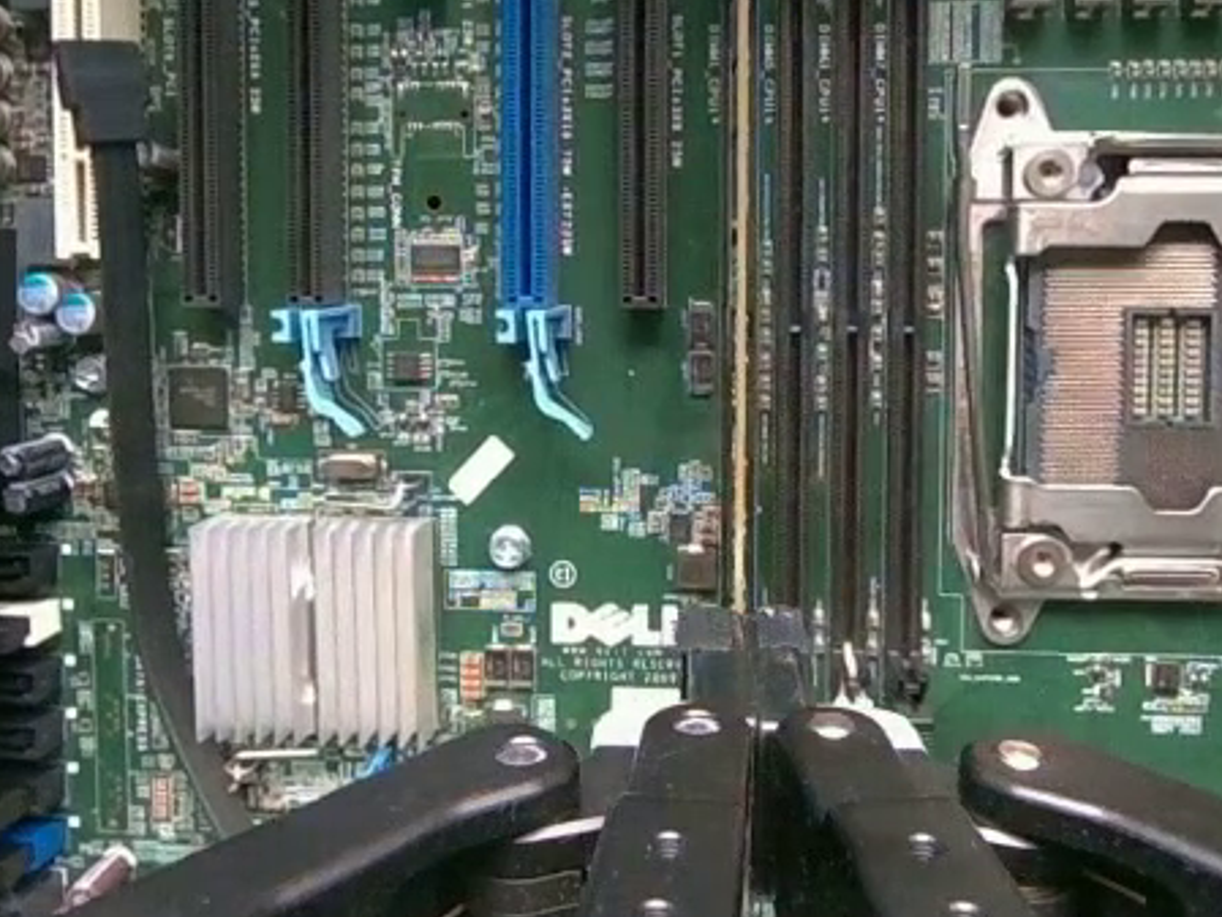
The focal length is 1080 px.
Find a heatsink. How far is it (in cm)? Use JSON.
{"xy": [314, 610], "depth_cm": 20.3}
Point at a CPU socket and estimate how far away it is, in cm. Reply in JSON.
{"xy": [1171, 303], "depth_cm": 19.4}
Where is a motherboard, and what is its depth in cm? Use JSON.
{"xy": [760, 112], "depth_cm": 19.9}
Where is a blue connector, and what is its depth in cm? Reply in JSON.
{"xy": [532, 317], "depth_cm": 18.9}
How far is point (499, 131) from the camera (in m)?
0.204
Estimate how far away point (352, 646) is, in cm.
20.1
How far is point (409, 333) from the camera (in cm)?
20.7
